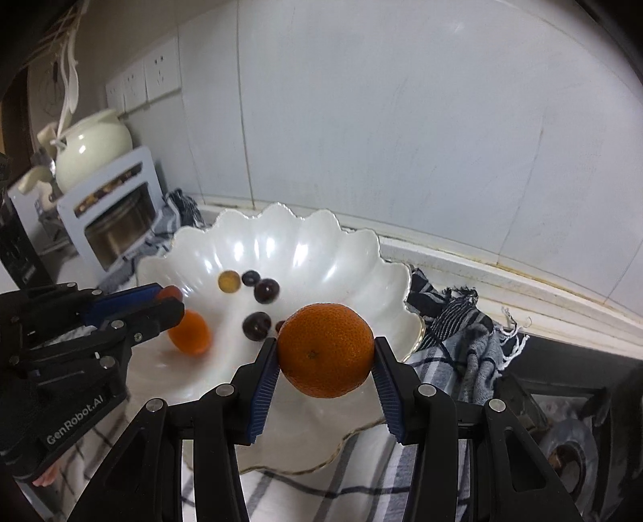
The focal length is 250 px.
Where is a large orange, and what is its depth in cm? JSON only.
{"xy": [325, 348], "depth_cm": 9.9}
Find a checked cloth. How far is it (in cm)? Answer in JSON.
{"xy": [462, 341], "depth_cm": 21.2}
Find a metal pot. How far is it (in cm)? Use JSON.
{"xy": [116, 217], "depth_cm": 27.8}
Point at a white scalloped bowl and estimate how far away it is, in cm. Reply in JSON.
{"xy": [313, 249], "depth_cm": 29.1}
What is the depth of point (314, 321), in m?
0.107
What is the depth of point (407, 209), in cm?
26.7
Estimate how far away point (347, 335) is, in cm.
10.2
